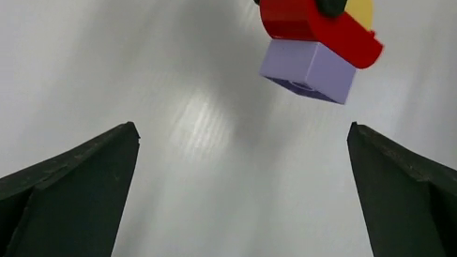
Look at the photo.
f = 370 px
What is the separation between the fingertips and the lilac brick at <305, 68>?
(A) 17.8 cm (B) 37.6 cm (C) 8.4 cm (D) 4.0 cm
D
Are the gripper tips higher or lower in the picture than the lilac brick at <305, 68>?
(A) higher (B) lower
B
